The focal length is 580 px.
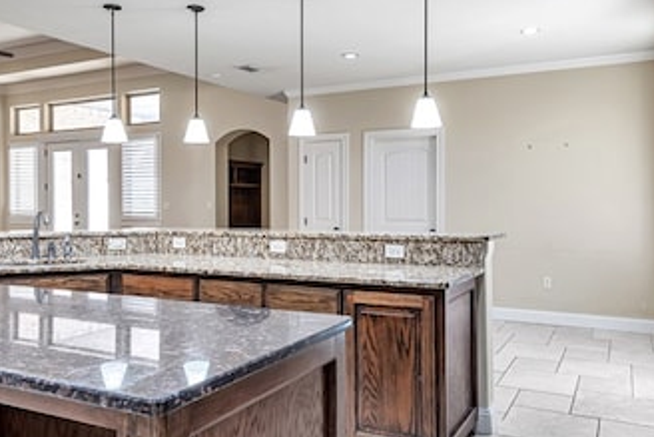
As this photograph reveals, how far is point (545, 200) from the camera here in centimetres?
576

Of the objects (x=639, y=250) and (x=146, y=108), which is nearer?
(x=639, y=250)

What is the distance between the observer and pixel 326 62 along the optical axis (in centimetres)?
577

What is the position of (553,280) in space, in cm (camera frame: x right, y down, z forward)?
(226, 61, 576)

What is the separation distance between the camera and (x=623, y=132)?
17.6 ft

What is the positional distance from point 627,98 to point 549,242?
154 cm

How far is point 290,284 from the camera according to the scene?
3072 millimetres

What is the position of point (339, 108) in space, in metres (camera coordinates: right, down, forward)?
(0.17, -1.32, 6.94)

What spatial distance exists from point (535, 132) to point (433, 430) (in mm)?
3889

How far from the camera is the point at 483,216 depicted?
240 inches

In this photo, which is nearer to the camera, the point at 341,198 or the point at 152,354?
the point at 152,354

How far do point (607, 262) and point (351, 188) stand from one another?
2.85 m

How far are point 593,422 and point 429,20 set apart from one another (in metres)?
2.95

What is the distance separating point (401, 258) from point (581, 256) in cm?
297

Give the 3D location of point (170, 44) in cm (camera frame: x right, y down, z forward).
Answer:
(-137, -154, 513)

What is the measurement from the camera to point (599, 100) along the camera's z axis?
546 centimetres

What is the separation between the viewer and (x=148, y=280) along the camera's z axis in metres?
3.68

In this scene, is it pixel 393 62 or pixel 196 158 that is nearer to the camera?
pixel 393 62

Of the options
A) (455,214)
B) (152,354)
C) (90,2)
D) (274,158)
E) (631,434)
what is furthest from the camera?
(274,158)

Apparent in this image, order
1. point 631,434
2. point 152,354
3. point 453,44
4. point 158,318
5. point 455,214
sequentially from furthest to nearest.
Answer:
point 455,214 → point 453,44 → point 631,434 → point 158,318 → point 152,354

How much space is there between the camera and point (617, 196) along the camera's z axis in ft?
17.8

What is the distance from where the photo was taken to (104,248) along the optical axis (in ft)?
14.5

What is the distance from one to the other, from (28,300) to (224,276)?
4.17ft
